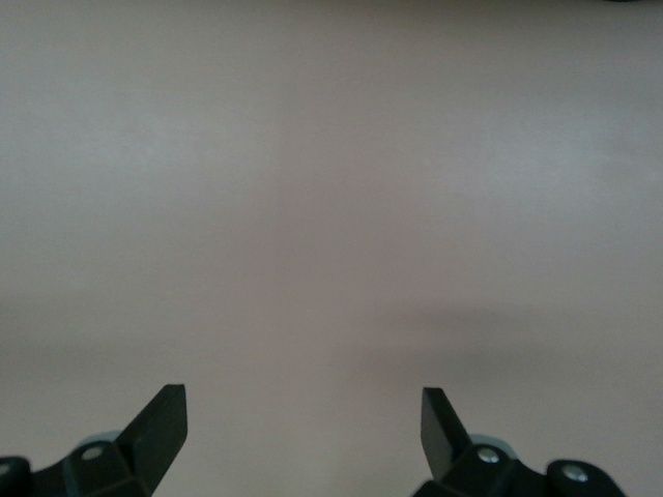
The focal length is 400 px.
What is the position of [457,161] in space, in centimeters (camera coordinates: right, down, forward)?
(17.9, -13.0, 58.2)

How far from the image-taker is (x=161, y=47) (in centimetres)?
54.0

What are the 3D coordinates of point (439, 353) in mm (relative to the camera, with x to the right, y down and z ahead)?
(161, 158, 611)

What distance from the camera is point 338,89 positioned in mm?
561

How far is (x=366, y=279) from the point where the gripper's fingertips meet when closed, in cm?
43.2

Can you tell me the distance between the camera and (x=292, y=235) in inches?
22.77

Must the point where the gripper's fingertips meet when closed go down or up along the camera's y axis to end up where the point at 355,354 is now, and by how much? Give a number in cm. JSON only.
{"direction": "down", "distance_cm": 9.7}

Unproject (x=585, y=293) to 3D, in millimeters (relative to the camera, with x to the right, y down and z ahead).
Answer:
(390, 67, 615)

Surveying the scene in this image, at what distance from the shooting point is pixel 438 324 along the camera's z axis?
1.989 feet

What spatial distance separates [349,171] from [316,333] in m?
0.243

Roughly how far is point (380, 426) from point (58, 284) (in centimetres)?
51.7

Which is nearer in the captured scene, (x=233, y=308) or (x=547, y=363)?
(x=233, y=308)

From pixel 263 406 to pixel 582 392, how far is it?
1.650 ft

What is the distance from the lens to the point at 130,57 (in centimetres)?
53.9

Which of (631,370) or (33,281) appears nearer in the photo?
(33,281)

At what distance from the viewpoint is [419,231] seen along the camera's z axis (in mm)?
590

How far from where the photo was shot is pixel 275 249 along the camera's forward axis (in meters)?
0.579

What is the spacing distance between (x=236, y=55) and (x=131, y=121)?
172mm

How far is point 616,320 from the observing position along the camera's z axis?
0.623m

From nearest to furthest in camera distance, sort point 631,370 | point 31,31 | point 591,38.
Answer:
point 31,31
point 591,38
point 631,370

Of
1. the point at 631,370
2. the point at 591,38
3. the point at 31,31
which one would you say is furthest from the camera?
the point at 631,370

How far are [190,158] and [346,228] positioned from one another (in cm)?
24.0

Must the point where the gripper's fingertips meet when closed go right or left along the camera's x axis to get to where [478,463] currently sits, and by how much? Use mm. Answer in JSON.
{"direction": "right", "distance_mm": 47}

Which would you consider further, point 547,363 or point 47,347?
point 547,363

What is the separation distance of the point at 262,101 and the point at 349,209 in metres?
0.193

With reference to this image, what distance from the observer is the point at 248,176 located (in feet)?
1.855

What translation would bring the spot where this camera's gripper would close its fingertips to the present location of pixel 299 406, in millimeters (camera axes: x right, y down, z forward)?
(-41, 177, 442)
